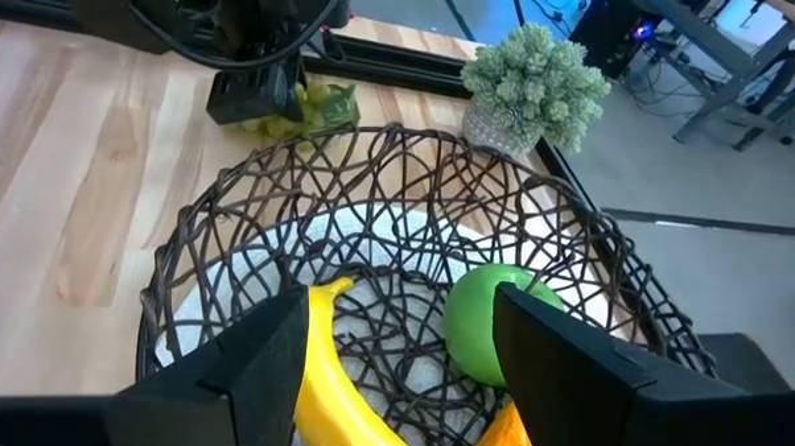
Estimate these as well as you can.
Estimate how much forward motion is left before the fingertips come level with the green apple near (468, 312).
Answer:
0.148 metres
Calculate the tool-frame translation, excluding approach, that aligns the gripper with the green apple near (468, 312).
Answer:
0.053 metres to the right, then 0.089 metres down
